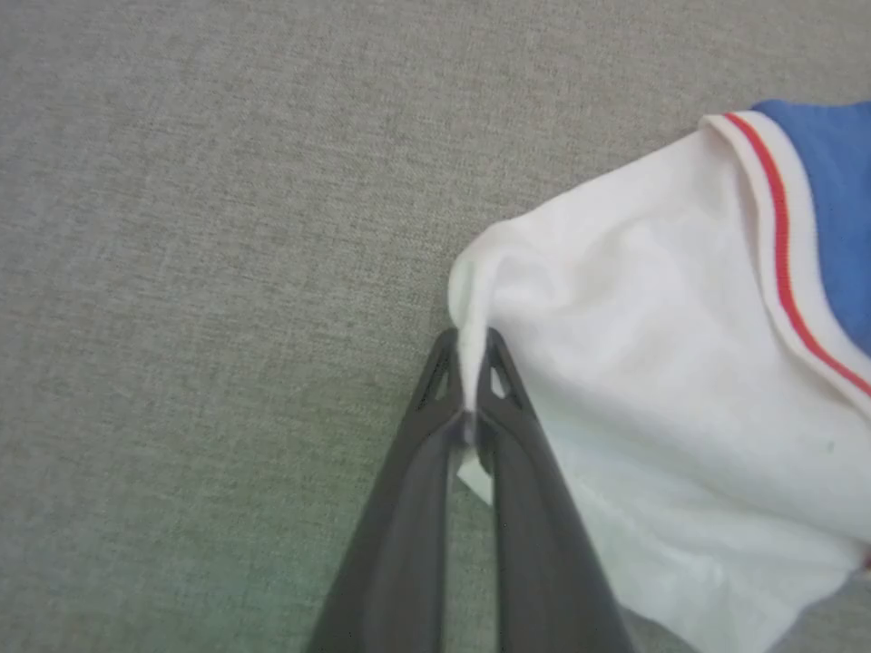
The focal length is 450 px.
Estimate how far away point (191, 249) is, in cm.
11.5
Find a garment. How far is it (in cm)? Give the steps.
Position in the image: (760, 302)
Edge pixels: (710, 116), (847, 579)
Size in the image = √((847 - 710)² + (579 - 116)²) = 483 px
Real size ≈ 13.7 cm
Depth = focal length × real size / size in the image = 450 × 13.7 / 483 = 12.8 cm
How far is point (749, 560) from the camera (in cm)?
11.2
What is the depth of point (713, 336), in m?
0.122
